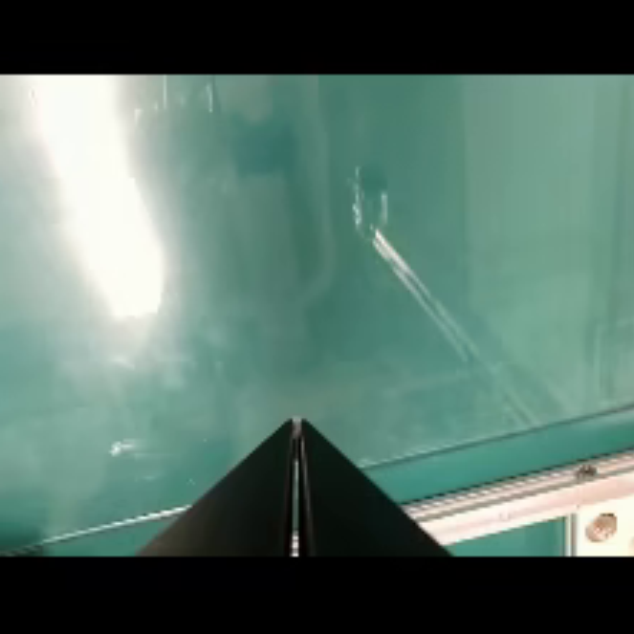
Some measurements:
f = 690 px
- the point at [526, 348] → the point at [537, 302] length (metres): 0.03
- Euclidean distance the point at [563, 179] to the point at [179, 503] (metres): 0.26
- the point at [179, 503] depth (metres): 0.38
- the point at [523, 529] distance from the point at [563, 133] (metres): 0.24
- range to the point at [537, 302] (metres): 0.36
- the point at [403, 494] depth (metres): 0.40
